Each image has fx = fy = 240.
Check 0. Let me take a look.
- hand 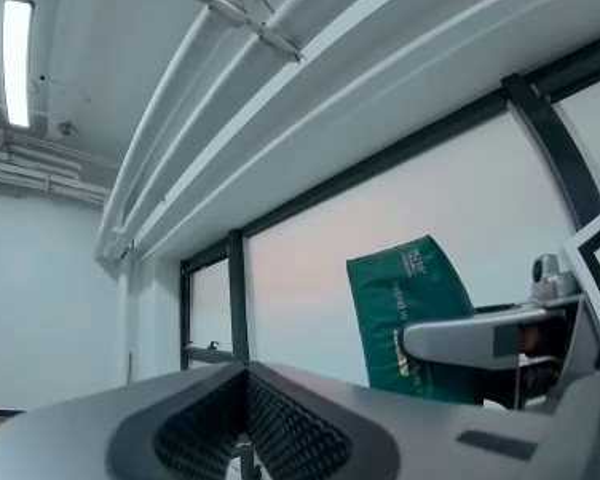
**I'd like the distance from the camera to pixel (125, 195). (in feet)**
Its depth is about 4.4 ft.

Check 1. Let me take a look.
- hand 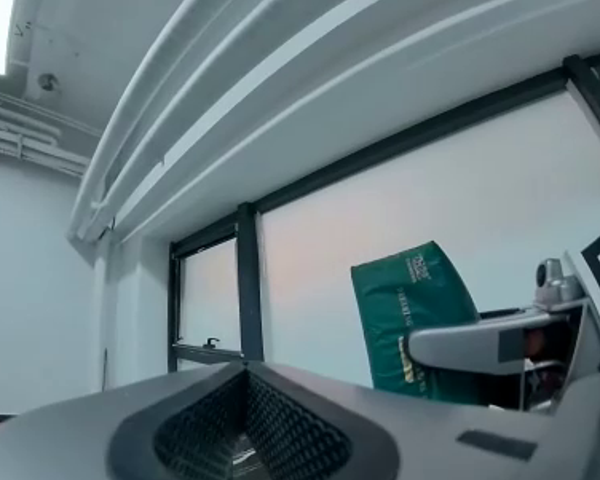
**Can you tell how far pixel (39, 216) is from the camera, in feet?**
The camera is 5.3 ft from pixel (39, 216).

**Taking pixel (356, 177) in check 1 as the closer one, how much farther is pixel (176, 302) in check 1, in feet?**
By about 1.8 ft.

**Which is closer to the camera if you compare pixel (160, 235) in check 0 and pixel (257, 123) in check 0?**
Looks like pixel (257, 123) in check 0.

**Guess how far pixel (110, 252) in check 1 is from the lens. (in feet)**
I'd estimate 7.1 ft.

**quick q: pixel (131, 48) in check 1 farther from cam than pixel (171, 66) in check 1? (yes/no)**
Yes.

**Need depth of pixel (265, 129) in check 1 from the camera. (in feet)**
3.3 ft or so.

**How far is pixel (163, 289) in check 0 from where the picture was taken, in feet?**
Roughly 6.5 ft.

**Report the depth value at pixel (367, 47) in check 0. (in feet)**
Roughly 2.6 ft from the viewpoint.

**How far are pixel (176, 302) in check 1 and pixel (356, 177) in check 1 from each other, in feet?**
Roughly 5.2 ft in a straight line.

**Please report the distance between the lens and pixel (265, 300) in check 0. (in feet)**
I'd estimate 4.9 ft.

